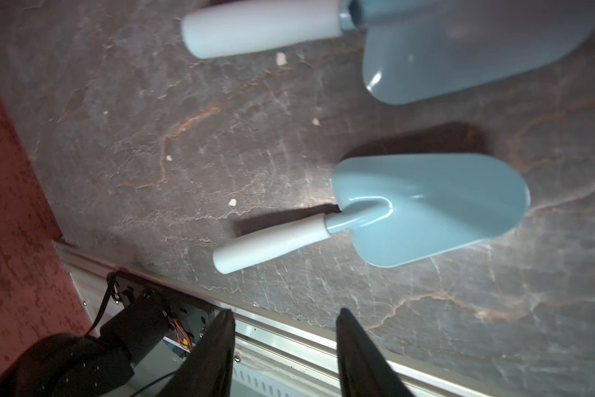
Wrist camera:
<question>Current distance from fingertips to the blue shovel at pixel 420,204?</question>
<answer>10cm.</answer>
